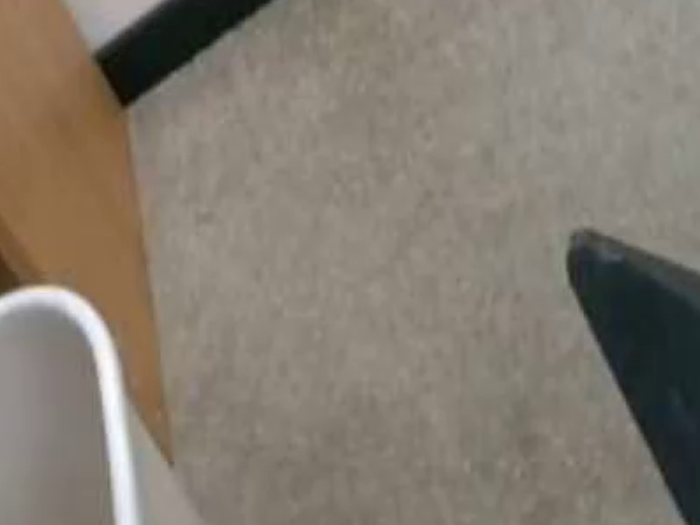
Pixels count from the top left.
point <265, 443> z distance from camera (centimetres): 55.8
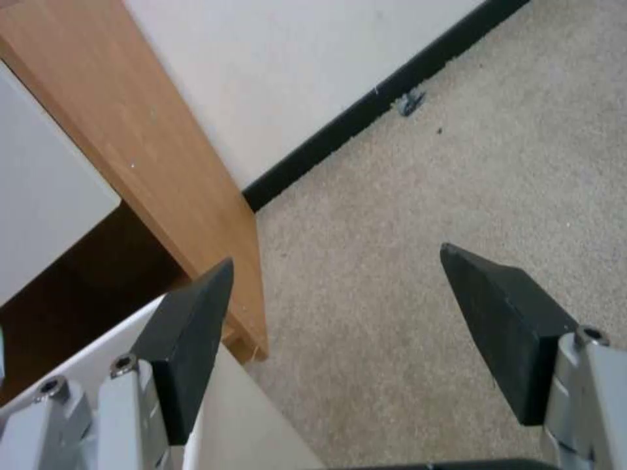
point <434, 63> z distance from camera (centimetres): 71.9
